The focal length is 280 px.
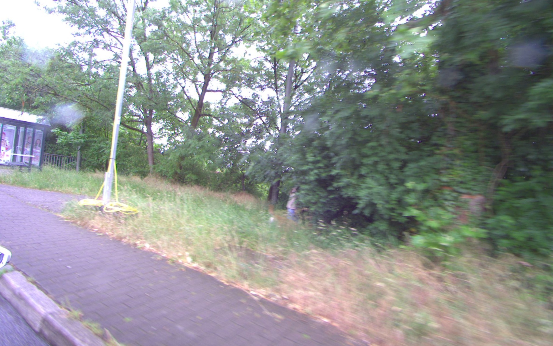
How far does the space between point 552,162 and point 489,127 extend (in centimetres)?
78

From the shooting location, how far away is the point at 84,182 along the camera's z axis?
11.2 meters

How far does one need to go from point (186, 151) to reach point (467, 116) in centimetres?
1210

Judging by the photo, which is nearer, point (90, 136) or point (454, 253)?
point (454, 253)

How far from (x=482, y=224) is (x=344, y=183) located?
2051 mm

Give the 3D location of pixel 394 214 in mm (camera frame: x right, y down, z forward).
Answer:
(1653, 464, 4025)

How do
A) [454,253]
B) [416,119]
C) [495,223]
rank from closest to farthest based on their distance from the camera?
1. [454,253]
2. [495,223]
3. [416,119]

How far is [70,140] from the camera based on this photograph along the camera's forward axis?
16741 millimetres

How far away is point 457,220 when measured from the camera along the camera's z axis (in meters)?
3.72

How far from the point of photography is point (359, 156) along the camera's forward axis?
4331mm

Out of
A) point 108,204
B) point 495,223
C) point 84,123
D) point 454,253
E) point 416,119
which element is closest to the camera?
point 454,253

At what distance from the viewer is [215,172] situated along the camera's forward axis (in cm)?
1387

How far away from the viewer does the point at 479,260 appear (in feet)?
11.6

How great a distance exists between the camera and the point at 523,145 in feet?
10.9

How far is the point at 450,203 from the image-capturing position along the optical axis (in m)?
3.89

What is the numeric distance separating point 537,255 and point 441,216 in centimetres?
106

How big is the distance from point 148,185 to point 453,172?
41.1 feet

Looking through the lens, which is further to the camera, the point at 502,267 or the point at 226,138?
the point at 226,138

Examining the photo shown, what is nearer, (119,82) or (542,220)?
(542,220)

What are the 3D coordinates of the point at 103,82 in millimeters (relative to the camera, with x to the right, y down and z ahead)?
(-6925, -3735, 11289)

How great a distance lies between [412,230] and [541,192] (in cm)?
154

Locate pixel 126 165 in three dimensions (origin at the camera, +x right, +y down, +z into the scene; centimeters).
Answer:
(-870, -84, 1633)

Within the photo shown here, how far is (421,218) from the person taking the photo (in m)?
3.67
